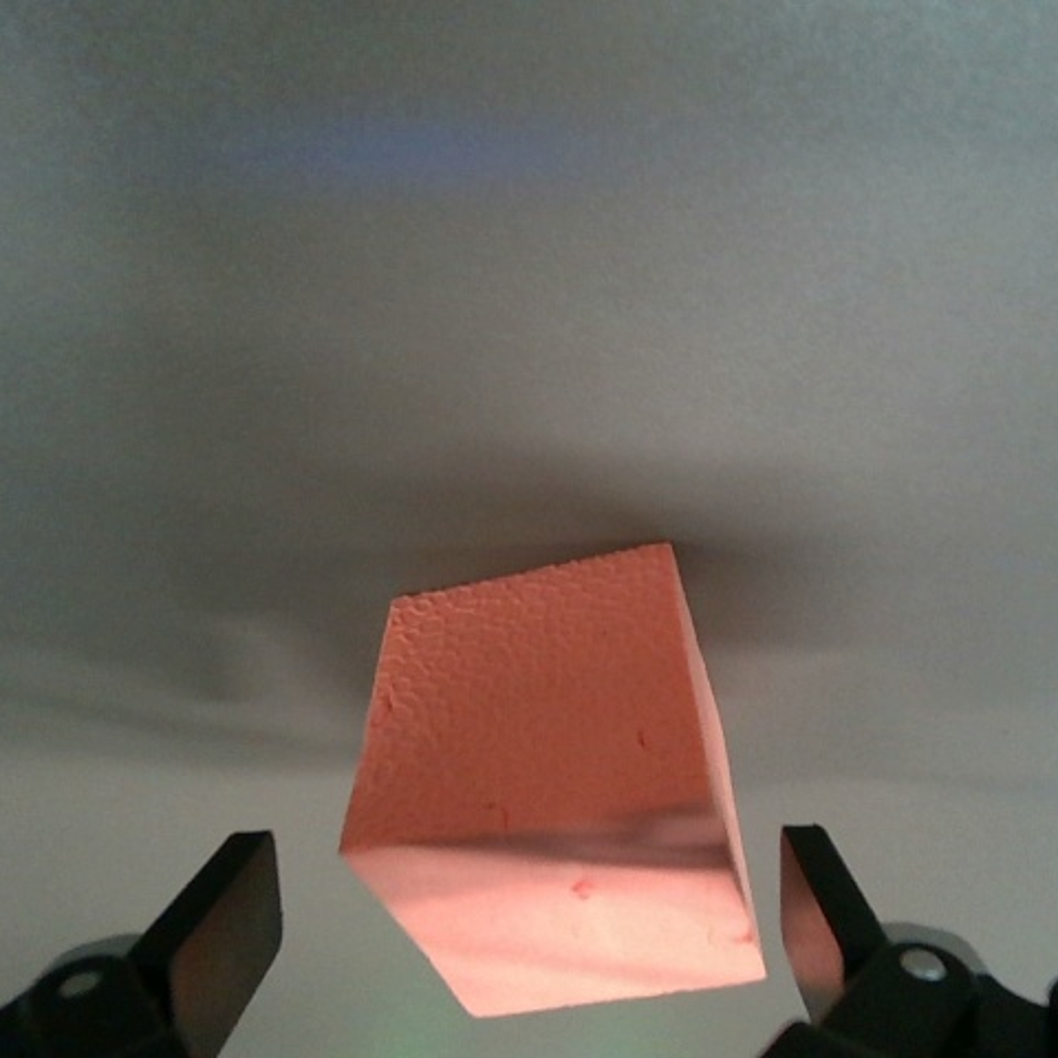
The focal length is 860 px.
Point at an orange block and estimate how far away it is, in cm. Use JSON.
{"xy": [541, 827], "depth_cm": 13.0}
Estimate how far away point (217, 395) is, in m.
0.156
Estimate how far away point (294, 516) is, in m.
0.172
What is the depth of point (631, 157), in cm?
13.0
